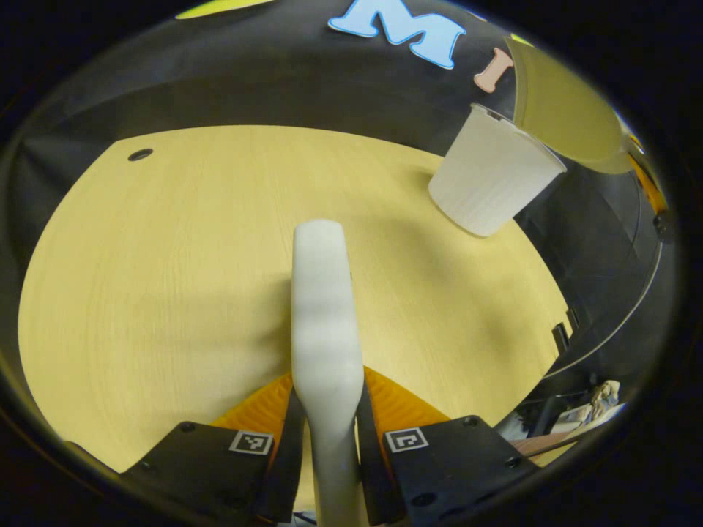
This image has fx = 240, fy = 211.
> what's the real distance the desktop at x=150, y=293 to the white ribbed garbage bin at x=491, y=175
570 mm
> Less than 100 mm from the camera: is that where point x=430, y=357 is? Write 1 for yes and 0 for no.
0
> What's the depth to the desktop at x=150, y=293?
177 mm
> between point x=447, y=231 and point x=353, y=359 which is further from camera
point x=447, y=231
